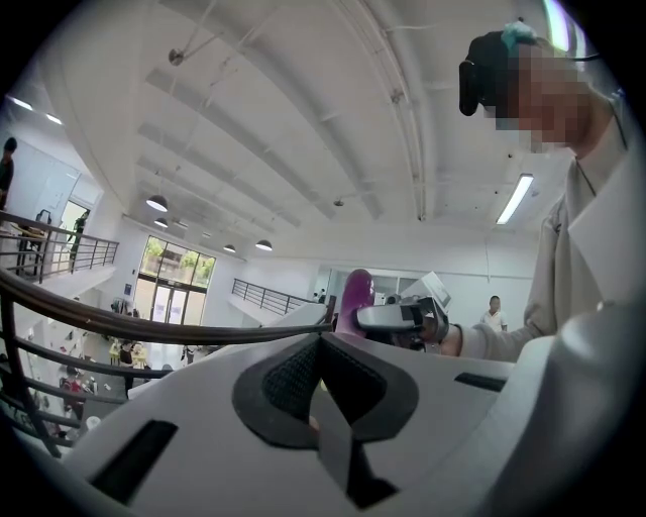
Query: Estimate the real-world distance between the surface at (279, 334) and the surface at (250, 180).
Options: 1.0 m | 3.9 m | 7.9 m | 1.9 m
Result: 3.9 m
Query: Estimate the real-world distance between the surface at (390, 150) and the surface at (234, 168).
Options: 3.3 m | 14.4 m | 6.9 m | 30.0 m
Result: 3.3 m
Query: Estimate the real-world distance between the surface at (259, 222) and the surface at (220, 343).
Options: 5.4 m | 9.7 m
Result: 5.4 m
Query: What distance separates the surface at (279, 334) from the camera?
Options: 1.2 m | 0.8 m
Result: 0.8 m
Query: Tell me the distance from the viewpoint to the surface at (220, 343).
Options: 0.5 m | 0.8 m
Result: 0.5 m
Query: So how far away from us is the surface at (234, 168) in this picture?
Options: 0.8 m | 0.4 m | 1.6 m | 3.0 m
Result: 3.0 m
Query: Which sits in front relative to the camera, the surface at (259, 222) or the surface at (250, 180)?
Options: the surface at (259, 222) | the surface at (250, 180)
Result: the surface at (250, 180)
